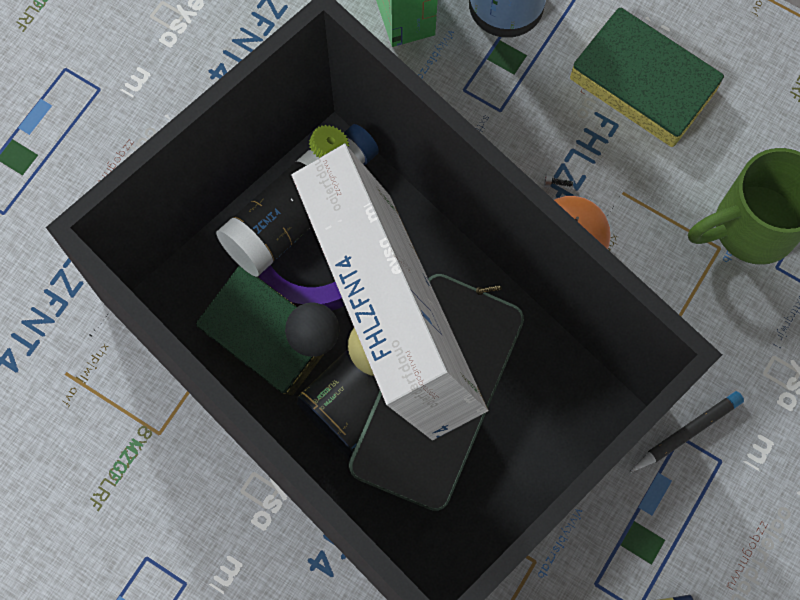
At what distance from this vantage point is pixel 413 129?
0.944 m

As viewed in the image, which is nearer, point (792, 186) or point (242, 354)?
point (242, 354)

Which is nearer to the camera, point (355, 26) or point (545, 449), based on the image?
point (355, 26)

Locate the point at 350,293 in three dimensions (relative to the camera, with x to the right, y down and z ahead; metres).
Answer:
(-0.031, -0.004, 0.795)

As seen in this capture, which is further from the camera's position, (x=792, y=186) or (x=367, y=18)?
(x=367, y=18)

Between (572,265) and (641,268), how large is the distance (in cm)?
15.6

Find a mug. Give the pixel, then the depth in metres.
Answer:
(767, 202), 1.043 metres

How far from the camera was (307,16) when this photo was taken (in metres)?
0.905

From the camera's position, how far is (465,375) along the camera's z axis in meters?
0.809

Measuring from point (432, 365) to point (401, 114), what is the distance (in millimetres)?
256

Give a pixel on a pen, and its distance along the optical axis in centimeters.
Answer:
(690, 430), 98.0 centimeters

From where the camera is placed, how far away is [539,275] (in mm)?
964

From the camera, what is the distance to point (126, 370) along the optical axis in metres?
1.003

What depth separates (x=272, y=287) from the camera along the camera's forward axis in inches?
39.20

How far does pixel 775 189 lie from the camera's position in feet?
3.421

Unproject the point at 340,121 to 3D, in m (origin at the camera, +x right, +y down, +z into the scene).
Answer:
(-0.050, -0.150, 1.064)

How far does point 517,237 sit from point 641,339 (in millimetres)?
121

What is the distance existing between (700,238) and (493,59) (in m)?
0.237

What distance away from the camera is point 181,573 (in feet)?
3.140
